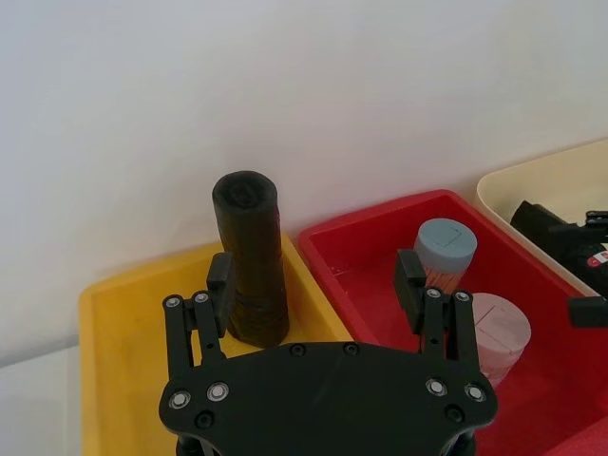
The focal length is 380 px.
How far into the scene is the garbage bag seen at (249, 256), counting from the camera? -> The depth is 25.5 cm.
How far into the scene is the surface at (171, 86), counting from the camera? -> The depth is 25.2 cm.
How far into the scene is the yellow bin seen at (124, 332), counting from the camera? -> The depth is 33.8 cm.
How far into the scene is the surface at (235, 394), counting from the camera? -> The depth is 10.7 cm.
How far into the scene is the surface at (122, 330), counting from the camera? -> The depth is 33.6 cm.
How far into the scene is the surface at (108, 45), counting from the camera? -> The depth is 22.3 cm.
